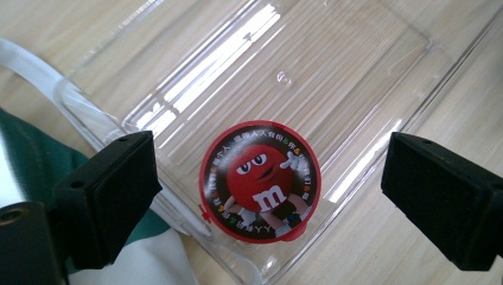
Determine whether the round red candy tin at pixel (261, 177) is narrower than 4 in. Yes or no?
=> yes
